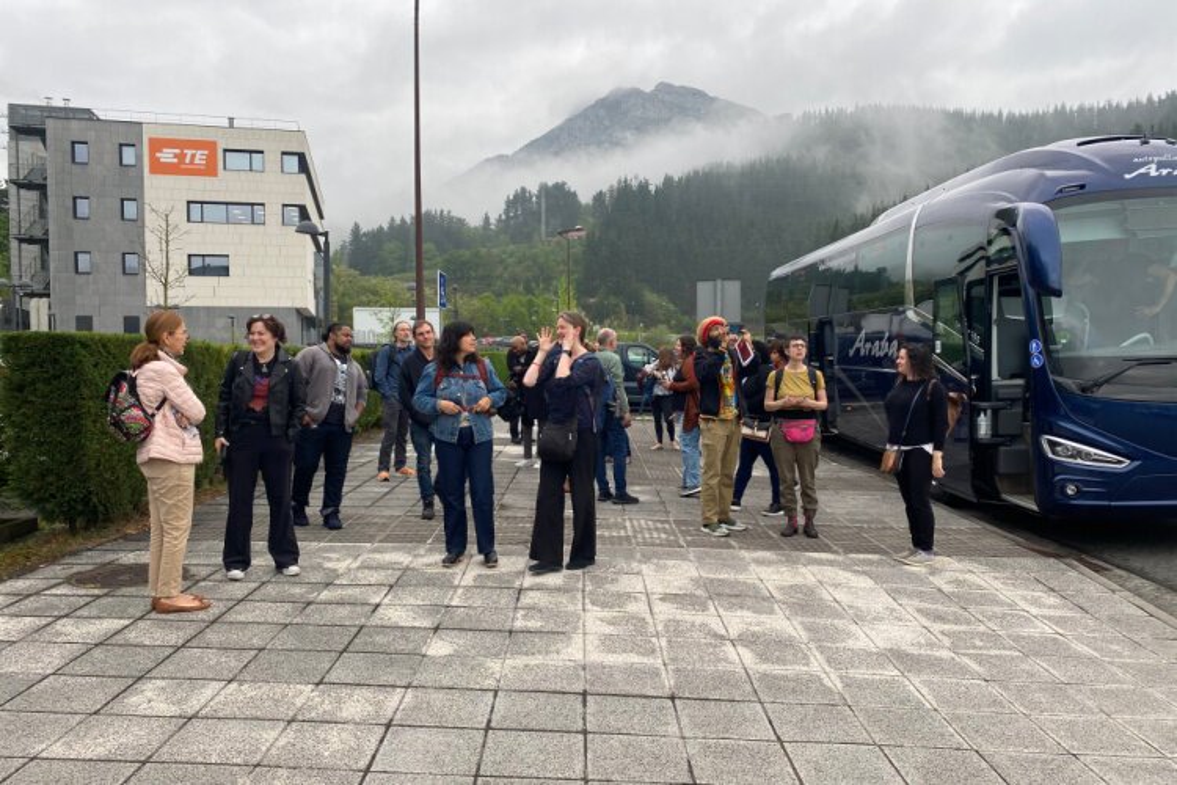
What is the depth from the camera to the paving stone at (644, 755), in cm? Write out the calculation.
Edges: (586, 756), (687, 759)
Physical size across the view ≈ 39.6 cm
Size in pixels = √((687 - 586)² + (759 - 756)²) = 101 px
Focal length ≈ 870 px
Distance from the camera = focal length × physical size / size in pixels = 870 × 39.6 / 101 = 341.1 cm
